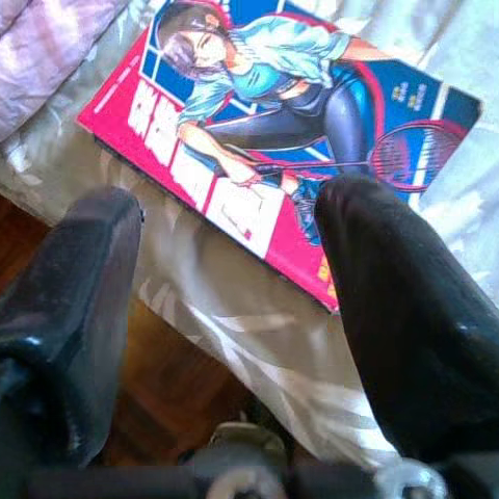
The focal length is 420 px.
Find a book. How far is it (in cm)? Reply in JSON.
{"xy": [242, 103], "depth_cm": 25.6}
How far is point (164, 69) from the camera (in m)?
0.27
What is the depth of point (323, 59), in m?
0.25
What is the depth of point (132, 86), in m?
0.27
